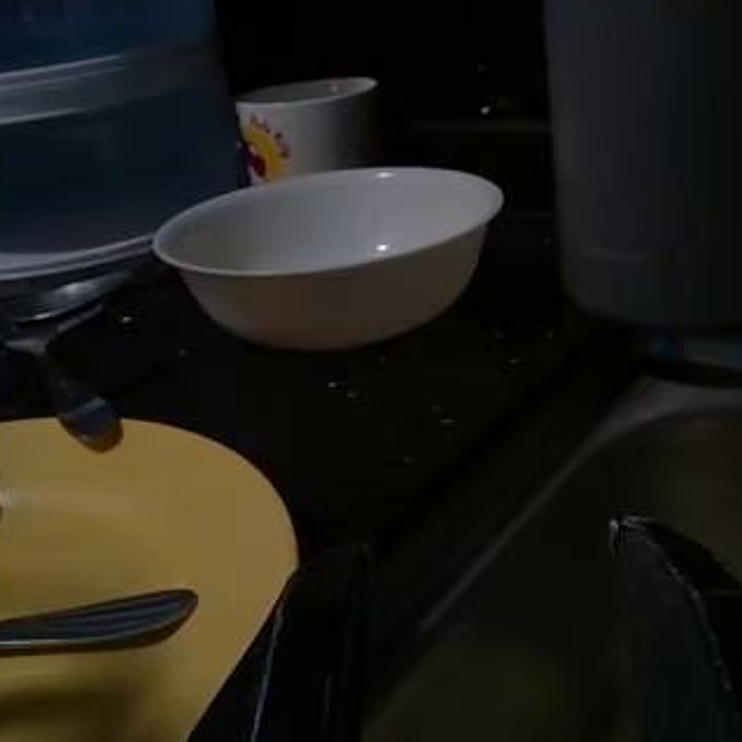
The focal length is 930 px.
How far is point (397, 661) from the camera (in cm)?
27.4
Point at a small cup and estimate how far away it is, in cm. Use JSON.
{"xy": [299, 127], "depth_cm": 51.7}
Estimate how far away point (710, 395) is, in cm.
40.1
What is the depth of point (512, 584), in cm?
32.9
